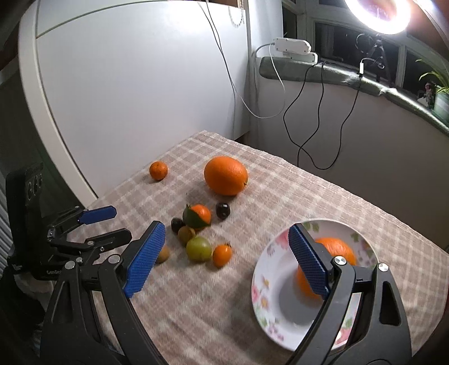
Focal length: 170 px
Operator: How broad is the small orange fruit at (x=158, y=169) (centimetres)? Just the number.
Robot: 3.9
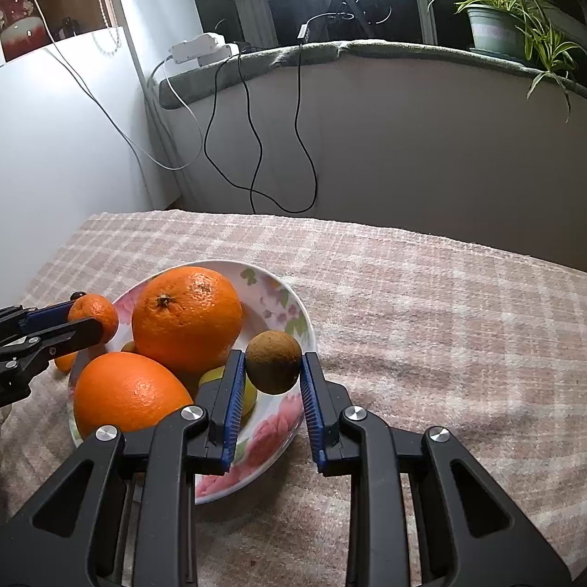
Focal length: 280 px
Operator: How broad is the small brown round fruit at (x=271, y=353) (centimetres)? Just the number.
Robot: 2.2
